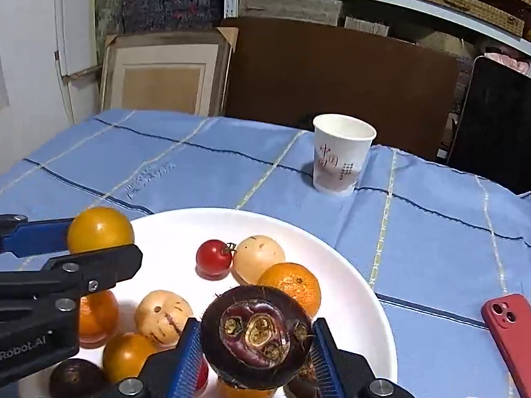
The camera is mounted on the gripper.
What width must the gripper clear to close on the paper cup at pixel (341, 138), in cm? Roughly is fine. Say it as you would aloud. Six centimetres
I'm curious how wide the small red tomato at pixel (214, 258) is. Measure in cm. Roughly is fine. Say it as you would aloud. Three centimetres
Roughly how far is the red phone at pixel (507, 314) from the paper cup at pixel (341, 138) in the actual scene, in cm? Roughly is fine. Say it as you would aloud. Twenty-five centimetres
Along the viewing direction, how far away is the small red tomato at pixel (214, 258), in cm? Roughly is fine. Say it as you would aloud. Twenty-five centimetres
